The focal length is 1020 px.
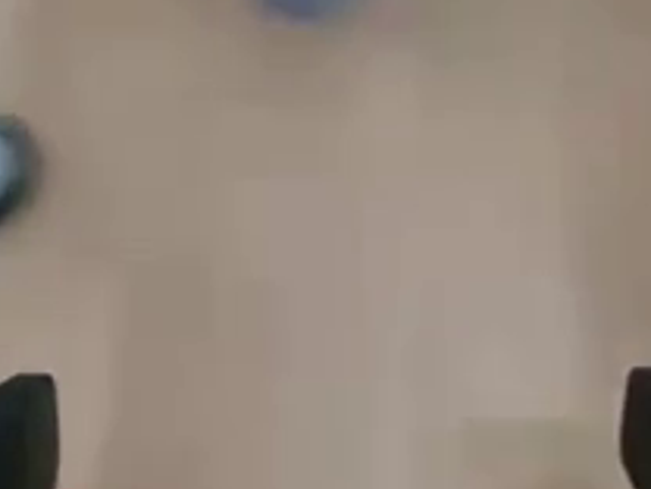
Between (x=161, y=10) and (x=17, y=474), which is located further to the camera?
(x=161, y=10)

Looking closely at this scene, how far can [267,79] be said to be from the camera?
1.144 feet

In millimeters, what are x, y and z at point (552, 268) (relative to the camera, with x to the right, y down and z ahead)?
(67, 7, 310)

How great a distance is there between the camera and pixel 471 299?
1.009ft

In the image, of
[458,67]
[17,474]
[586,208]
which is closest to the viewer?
[17,474]

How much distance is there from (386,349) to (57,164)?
0.426 feet

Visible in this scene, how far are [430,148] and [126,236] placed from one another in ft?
0.335

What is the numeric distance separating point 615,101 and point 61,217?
18.3cm

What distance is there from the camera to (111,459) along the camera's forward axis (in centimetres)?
29.7

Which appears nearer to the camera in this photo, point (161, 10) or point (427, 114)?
point (427, 114)

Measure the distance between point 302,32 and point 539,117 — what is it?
8.7cm

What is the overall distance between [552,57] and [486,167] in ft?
0.152

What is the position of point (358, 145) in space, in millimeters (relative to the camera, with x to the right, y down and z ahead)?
(10, -32, 334)

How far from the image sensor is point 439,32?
35.0 centimetres

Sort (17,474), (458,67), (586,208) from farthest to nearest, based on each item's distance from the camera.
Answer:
(458,67) > (586,208) > (17,474)

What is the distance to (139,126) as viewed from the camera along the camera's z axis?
0.346 m

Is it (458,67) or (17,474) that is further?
(458,67)

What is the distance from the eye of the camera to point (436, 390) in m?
0.297

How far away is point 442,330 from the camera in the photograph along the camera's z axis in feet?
0.998

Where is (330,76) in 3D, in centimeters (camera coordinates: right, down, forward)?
(0.1, -5.7, 34.7)

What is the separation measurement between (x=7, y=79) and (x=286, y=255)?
0.126m

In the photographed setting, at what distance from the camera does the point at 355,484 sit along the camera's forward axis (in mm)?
287

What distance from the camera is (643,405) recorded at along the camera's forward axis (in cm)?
10.7
